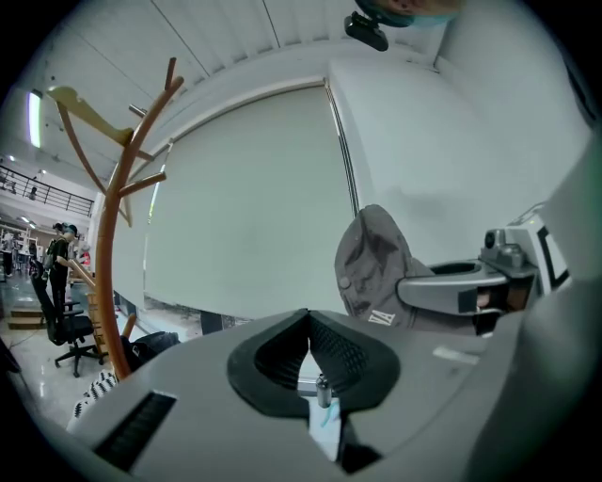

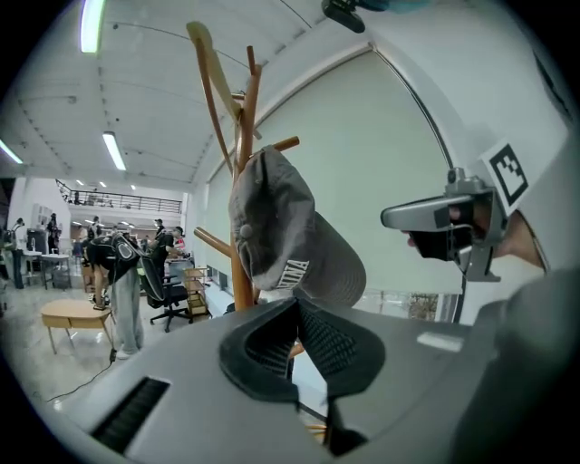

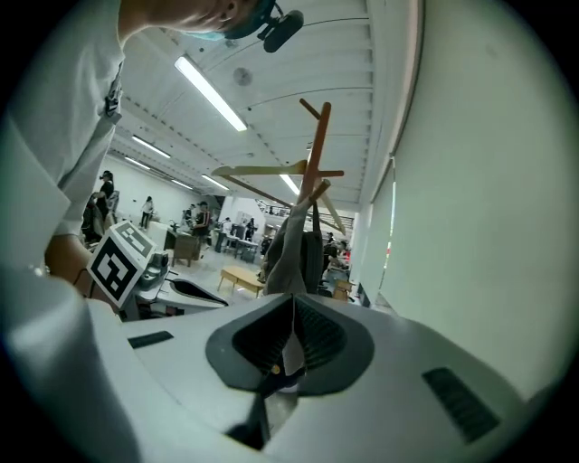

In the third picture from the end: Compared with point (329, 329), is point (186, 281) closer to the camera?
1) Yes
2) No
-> 2) No
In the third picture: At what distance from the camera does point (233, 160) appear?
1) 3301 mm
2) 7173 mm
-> 1) 3301 mm
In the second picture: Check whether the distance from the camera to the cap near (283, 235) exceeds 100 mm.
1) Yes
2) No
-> 1) Yes
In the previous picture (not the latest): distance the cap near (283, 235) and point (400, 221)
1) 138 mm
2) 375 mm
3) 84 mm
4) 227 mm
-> 1) 138 mm
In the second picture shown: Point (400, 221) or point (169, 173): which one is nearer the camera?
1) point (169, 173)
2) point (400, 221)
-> 2) point (400, 221)
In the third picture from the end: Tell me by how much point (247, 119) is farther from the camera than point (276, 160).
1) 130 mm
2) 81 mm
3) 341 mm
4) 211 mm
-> 1) 130 mm
